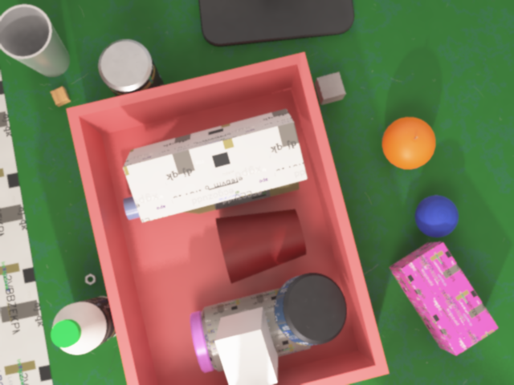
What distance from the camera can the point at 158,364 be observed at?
0.842m

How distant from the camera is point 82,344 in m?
0.709

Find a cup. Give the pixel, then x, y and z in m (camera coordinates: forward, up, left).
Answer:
(259, 241), at (0.779, -0.062, -0.004)

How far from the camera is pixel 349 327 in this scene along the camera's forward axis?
0.850m

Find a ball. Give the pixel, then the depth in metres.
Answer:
(436, 216), 0.814 metres

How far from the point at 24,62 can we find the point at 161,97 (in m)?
0.186

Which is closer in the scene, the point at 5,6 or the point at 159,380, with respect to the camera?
the point at 159,380

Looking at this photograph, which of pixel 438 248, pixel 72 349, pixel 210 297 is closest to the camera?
pixel 72 349

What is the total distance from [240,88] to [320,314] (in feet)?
1.007

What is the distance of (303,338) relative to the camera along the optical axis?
72.5cm

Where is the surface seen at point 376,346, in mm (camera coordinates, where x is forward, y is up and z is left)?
(733, -181, -141)

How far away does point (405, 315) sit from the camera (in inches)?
33.68

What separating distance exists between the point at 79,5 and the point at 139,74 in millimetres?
215

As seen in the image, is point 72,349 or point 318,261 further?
point 318,261

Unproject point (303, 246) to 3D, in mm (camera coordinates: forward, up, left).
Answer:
(792, -69, -59)

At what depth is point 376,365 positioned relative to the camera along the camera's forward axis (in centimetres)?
73.1

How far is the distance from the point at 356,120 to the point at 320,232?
0.167 meters

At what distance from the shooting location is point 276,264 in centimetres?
80.0

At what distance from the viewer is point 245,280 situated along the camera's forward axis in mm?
855
